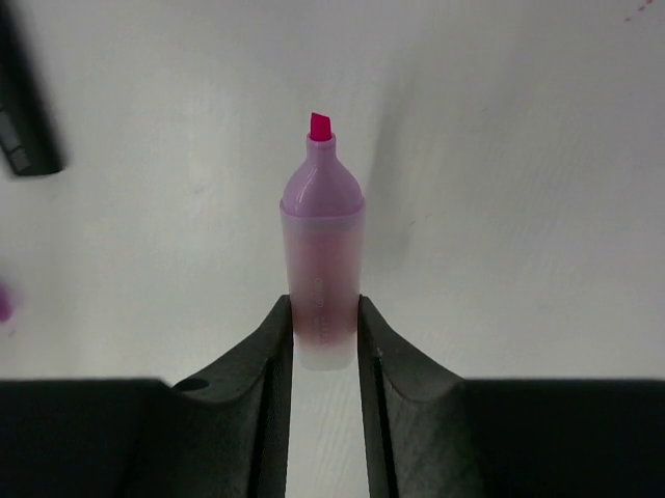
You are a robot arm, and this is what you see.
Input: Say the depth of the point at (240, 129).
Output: Around 17 cm.
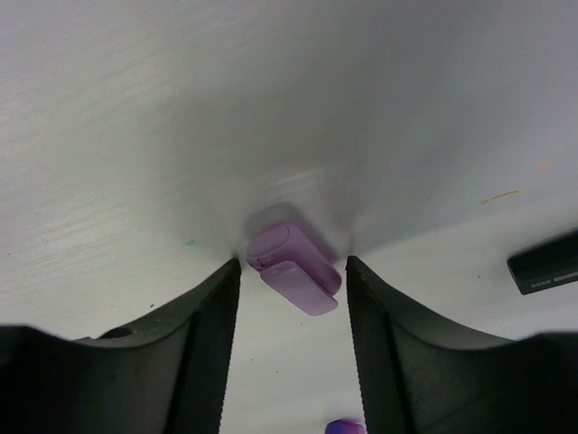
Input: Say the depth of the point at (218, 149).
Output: Around 11 cm.
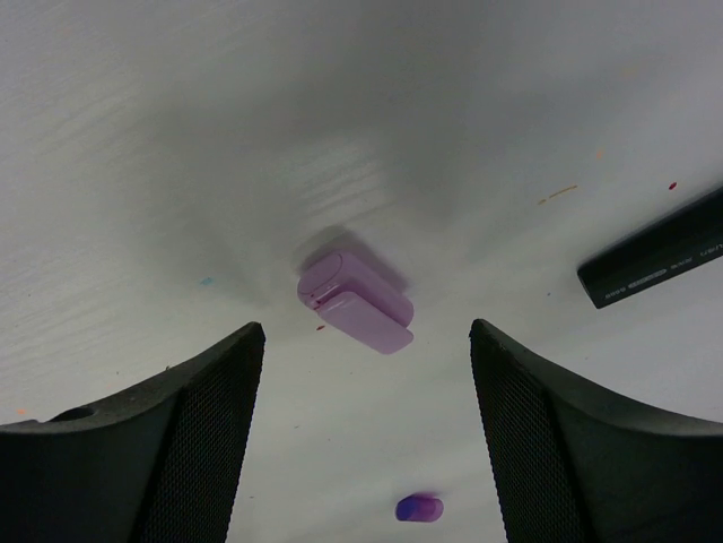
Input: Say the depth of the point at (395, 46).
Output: Around 10 cm.
